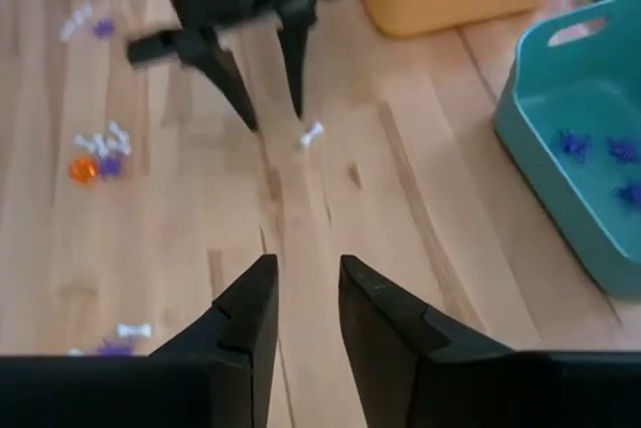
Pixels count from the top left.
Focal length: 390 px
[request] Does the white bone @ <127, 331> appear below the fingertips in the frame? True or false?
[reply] True
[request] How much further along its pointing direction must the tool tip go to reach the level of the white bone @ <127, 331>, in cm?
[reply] 13.6 cm
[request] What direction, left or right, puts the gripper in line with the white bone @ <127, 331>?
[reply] Left
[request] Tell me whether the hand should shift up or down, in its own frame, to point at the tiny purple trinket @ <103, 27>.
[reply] Up
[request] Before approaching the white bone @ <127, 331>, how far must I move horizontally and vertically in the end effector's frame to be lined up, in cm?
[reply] Left: 12.1 cm; down: 12.5 cm
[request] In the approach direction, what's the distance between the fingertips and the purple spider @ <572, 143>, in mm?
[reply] 213 mm
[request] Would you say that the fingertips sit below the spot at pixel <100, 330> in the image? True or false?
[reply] False
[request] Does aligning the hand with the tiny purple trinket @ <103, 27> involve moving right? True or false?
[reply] False
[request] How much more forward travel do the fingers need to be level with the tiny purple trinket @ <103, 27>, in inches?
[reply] 14.5 in
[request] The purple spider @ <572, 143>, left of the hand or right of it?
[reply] Right
